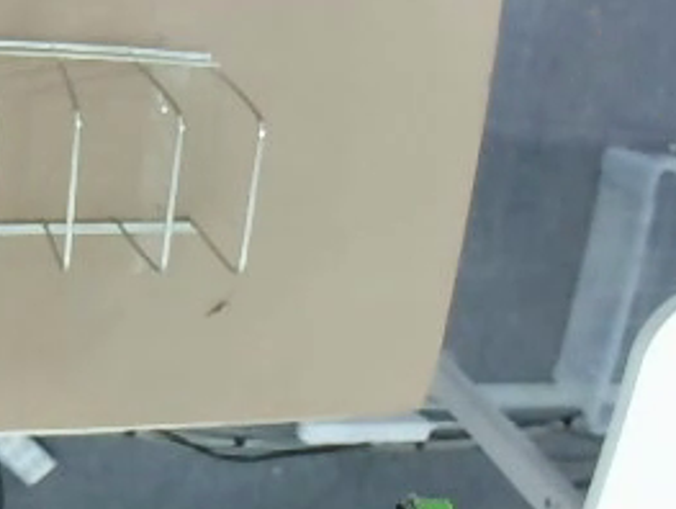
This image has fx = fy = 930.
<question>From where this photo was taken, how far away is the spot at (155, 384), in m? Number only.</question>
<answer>0.494</answer>
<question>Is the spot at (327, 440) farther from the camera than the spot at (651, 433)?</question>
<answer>yes</answer>
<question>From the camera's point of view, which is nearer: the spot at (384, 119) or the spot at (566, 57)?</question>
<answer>spot at (384, 119)</answer>
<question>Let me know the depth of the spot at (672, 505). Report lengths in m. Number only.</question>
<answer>0.724</answer>
